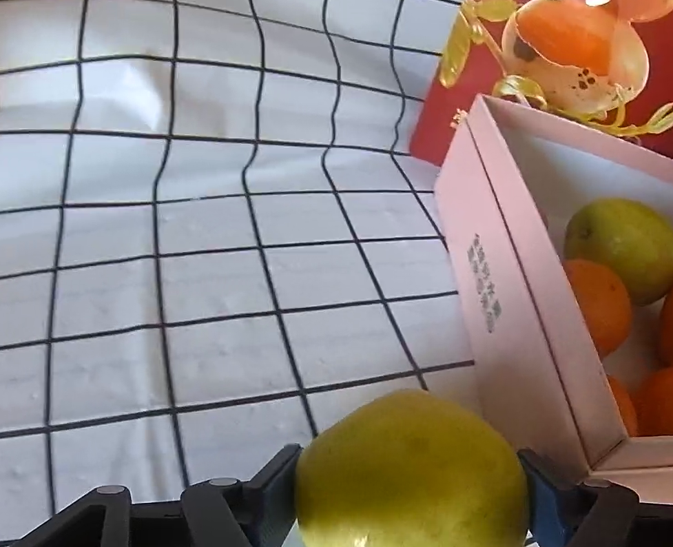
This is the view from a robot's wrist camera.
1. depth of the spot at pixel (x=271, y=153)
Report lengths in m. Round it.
0.27 m
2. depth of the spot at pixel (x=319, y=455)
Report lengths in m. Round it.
0.12 m
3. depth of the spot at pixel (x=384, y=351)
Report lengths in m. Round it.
0.21 m
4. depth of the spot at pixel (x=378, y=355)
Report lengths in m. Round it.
0.21 m
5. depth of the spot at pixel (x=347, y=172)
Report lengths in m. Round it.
0.29 m
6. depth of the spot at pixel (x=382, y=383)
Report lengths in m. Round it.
0.20 m
